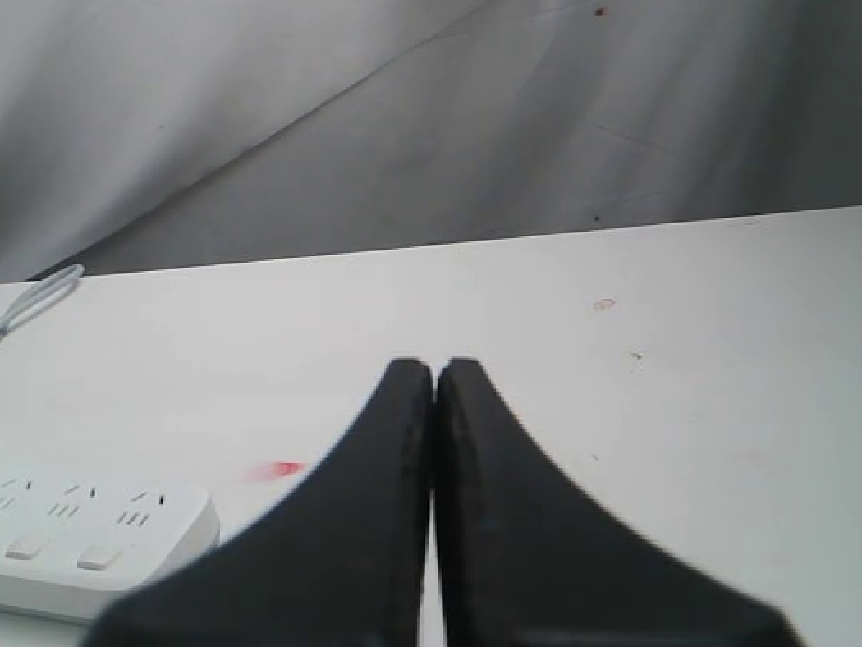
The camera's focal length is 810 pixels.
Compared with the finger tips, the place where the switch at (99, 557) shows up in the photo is lower.
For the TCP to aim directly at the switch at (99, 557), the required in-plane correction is 15 centimetres to the left and 19 centimetres down.
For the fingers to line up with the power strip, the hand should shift 18 centimetres to the left.
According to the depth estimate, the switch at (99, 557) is 37 centimetres from the camera.
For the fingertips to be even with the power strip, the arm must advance 21 centimetres.
